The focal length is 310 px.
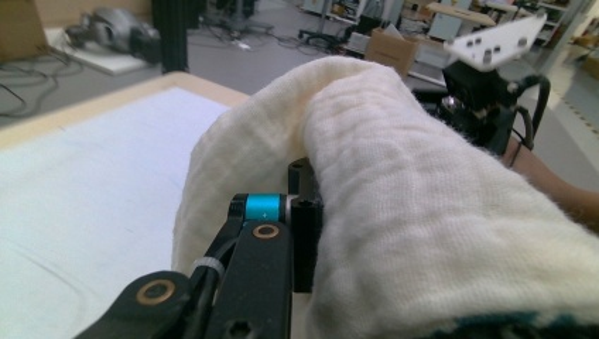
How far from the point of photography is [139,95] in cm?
49.9

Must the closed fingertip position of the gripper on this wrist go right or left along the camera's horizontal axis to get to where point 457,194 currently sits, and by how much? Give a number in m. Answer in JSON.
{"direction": "right", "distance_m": 0.024}

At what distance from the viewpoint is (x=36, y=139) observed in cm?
35.5

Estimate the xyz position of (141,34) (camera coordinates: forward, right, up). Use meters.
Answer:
(2.098, -1.088, 0.930)

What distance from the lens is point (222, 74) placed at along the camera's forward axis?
227.5 centimetres

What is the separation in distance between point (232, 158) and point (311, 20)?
4763 millimetres

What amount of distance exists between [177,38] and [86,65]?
3.799 ft

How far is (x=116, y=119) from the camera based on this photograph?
41.7cm

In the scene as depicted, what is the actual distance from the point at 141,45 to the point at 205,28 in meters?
1.211

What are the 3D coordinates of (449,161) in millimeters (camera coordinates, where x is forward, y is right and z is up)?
(72, 35, 2)

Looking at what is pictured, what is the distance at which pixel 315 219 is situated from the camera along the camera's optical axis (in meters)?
0.088

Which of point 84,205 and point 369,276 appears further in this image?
point 84,205

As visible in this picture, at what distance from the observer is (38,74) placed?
176.4cm

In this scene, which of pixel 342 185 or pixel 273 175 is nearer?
pixel 342 185

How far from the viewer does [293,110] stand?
12.6cm

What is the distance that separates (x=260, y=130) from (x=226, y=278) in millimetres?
75

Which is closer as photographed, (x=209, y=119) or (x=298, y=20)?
(x=209, y=119)

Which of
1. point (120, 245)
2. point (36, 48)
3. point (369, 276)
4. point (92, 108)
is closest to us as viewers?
point (369, 276)

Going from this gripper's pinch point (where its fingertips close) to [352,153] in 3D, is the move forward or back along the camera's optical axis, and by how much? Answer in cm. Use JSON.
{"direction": "back", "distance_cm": 2.7}

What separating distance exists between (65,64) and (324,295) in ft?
8.096

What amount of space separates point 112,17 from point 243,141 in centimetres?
250.5

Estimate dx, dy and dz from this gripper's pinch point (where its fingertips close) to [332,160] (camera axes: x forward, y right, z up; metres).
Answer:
(-0.022, 0.000, 0.010)

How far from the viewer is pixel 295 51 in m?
3.061

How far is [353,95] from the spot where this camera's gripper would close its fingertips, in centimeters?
3.5

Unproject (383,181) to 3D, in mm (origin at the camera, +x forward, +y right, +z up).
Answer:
(75, 20, -3)

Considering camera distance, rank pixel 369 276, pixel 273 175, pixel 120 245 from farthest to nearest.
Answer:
pixel 120 245 > pixel 273 175 > pixel 369 276

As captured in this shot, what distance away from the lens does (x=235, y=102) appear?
534mm
